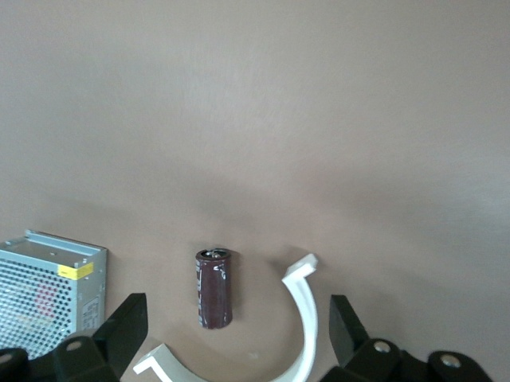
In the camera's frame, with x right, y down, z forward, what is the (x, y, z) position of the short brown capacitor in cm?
-3.6, 5.6, 25.4
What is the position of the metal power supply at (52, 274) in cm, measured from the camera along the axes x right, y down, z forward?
-18.3, 7.2, 27.2
